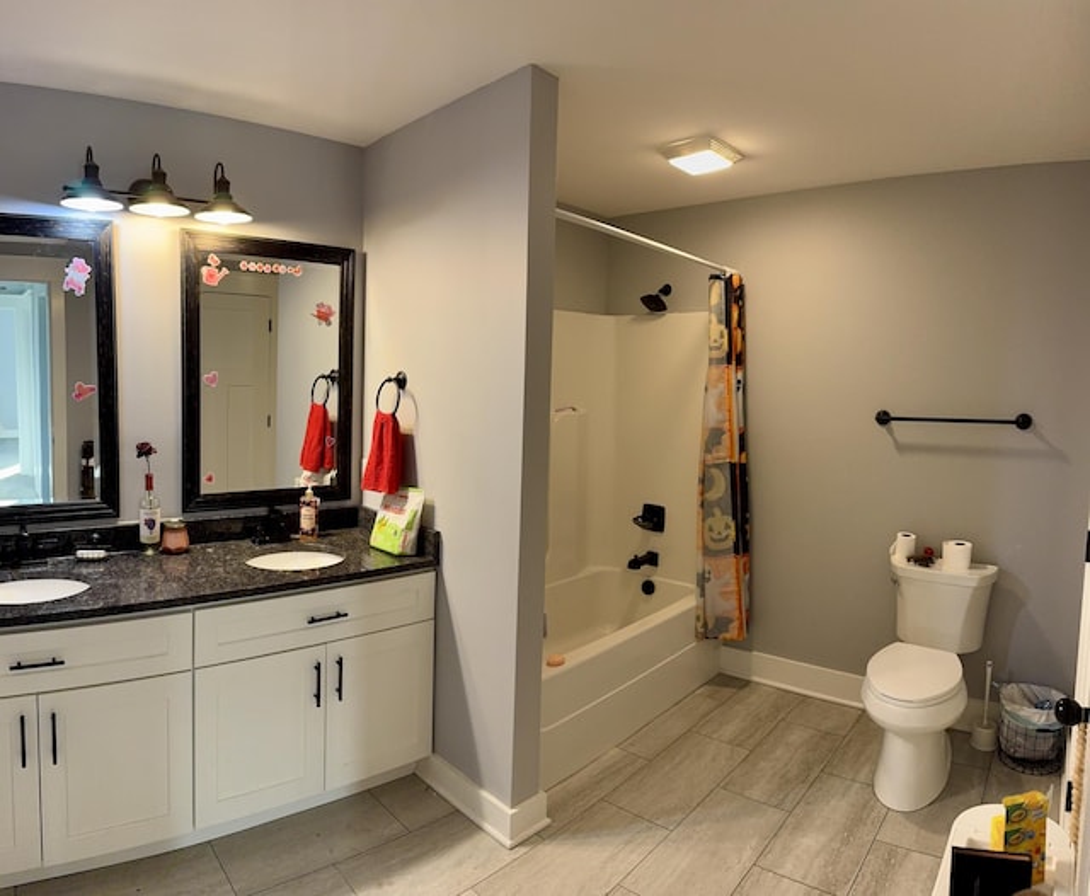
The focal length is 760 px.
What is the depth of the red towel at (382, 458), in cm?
279.9
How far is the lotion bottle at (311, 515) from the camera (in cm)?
291.6
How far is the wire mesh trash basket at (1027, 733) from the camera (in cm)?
293.0
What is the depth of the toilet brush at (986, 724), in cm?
310.0
